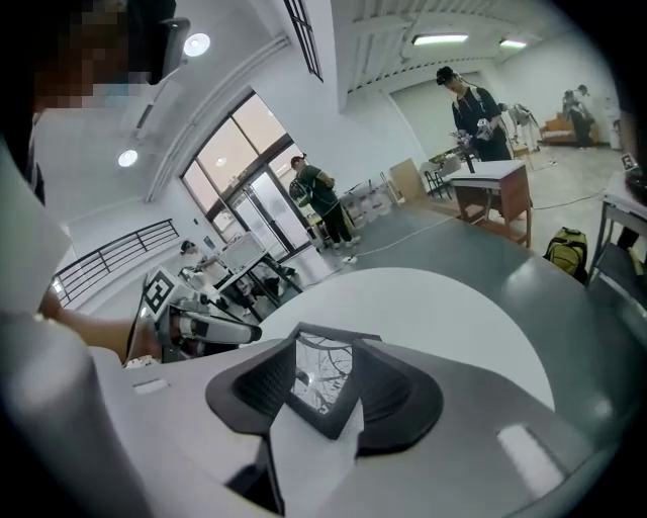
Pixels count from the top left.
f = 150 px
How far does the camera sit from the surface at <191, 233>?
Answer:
approx. 151 in
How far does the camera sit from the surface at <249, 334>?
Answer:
approx. 8 in
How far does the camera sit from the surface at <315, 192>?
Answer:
approx. 80 in
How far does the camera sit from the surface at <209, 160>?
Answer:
approx. 126 in
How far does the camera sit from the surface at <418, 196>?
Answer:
approx. 116 in
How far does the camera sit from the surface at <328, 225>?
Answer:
approx. 94 in
